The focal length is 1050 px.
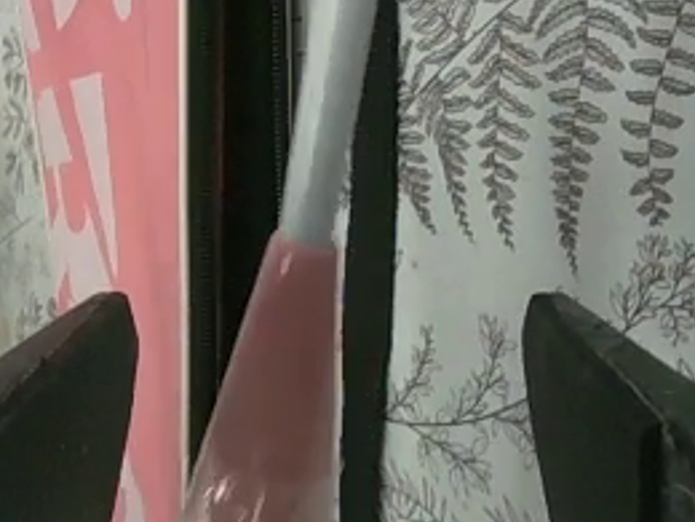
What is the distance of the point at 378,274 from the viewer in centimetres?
25.1

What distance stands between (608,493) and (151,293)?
0.23 metres

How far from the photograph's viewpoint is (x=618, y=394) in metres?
0.10

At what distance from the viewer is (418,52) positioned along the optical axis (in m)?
0.23

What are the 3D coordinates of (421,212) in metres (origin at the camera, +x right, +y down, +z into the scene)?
(0.016, -0.011, 0.234)

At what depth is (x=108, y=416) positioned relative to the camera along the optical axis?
0.13m

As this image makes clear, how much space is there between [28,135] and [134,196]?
0.674ft

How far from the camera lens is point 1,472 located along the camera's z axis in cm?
9.3

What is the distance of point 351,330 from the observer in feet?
0.86

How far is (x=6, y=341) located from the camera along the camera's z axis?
1.949 feet

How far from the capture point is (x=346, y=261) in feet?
0.86

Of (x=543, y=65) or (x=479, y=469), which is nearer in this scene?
(x=543, y=65)

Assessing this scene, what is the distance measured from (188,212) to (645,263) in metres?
0.14

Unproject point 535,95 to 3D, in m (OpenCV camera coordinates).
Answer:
(0.035, -0.031, 0.197)

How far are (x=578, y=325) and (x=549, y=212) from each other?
0.07 meters

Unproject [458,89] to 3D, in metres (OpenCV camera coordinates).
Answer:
(0.023, -0.036, 0.216)

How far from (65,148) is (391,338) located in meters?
0.17

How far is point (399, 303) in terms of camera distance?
0.25 metres

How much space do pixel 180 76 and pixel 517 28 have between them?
0.11 meters
